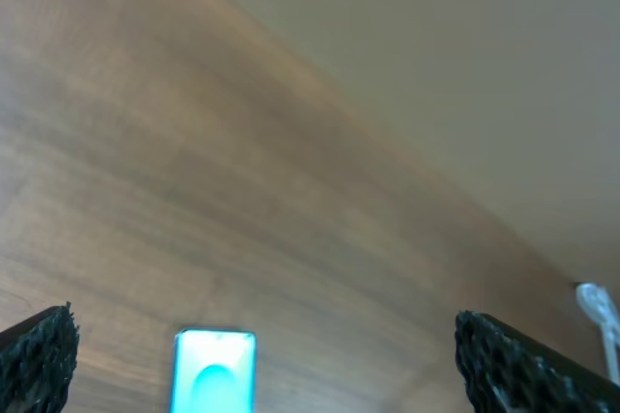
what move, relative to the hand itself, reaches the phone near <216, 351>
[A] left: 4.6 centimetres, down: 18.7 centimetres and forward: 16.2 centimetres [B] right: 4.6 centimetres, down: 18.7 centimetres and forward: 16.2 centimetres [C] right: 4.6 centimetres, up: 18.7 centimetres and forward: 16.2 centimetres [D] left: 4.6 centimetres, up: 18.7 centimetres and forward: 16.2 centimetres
[A] left: 4.6 centimetres, down: 18.7 centimetres and forward: 16.2 centimetres
